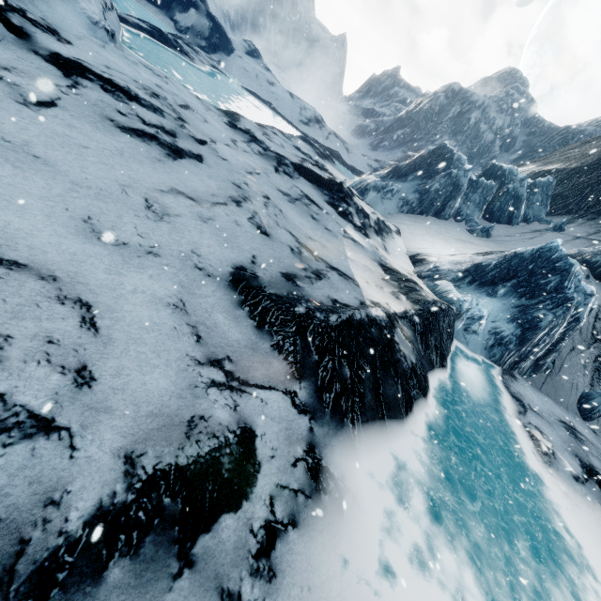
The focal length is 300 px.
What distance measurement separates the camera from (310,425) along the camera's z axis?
16.7 ft

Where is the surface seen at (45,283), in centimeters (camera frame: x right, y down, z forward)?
(-340, -23, 401)

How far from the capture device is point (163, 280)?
5453 millimetres

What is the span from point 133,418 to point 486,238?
29.0 meters

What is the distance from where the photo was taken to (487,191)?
28.1 m

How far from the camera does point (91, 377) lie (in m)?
3.48

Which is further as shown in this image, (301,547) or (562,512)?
(562,512)

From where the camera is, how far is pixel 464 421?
9.36 meters

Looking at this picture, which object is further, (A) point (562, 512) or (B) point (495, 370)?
(B) point (495, 370)

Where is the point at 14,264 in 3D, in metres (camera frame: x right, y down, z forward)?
(-3.76, -0.48, 3.96)

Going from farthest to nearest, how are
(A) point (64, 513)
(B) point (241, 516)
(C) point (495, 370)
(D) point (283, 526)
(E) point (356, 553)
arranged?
(C) point (495, 370) → (E) point (356, 553) → (D) point (283, 526) → (B) point (241, 516) → (A) point (64, 513)

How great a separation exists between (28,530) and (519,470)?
1151 centimetres

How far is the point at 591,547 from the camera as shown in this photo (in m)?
8.02

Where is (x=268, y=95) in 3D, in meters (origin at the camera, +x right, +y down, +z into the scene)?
(-4.39, -27.80, 40.72)

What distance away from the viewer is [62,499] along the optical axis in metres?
2.69

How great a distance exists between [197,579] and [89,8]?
20866 mm

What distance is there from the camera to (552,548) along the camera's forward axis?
24.0 feet

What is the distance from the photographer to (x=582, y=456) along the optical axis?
11.4 metres

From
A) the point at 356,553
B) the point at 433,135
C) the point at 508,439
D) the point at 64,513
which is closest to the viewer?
the point at 64,513

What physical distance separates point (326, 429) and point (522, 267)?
56.4 feet

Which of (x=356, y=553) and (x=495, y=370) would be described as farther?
(x=495, y=370)

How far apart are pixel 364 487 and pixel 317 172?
15954 mm

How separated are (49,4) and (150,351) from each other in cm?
1519
